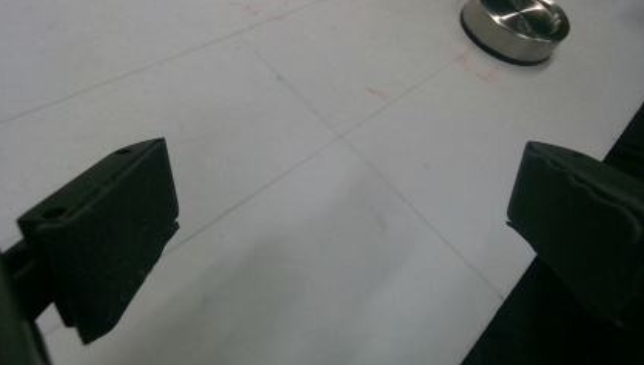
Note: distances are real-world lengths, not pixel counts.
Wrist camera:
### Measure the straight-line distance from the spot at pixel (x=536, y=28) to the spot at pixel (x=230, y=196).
The Euclidean distance from the spot at pixel (x=536, y=28) to the spot at pixel (x=230, y=196) measures 9.3 inches.

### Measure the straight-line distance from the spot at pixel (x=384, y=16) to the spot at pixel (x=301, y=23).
The Euclidean distance from the spot at pixel (x=384, y=16) to the spot at pixel (x=301, y=23) measures 2.5 inches.

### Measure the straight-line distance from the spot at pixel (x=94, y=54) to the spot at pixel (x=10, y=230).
The Euclidean distance from the spot at pixel (x=94, y=54) to the spot at pixel (x=10, y=230) measures 3.8 inches.

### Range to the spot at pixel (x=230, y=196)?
The photo places the spot at pixel (x=230, y=196) at a depth of 5.8 inches.

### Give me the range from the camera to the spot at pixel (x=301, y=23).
The camera depth at the spot at pixel (x=301, y=23) is 8.4 inches.

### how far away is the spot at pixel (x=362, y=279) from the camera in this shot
The camera sees the spot at pixel (x=362, y=279) at a depth of 5.5 inches.

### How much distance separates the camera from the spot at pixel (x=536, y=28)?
From the lens, the spot at pixel (x=536, y=28) is about 9.0 inches away.

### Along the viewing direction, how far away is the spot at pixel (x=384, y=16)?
The depth of the spot at pixel (x=384, y=16) is 9.2 inches.

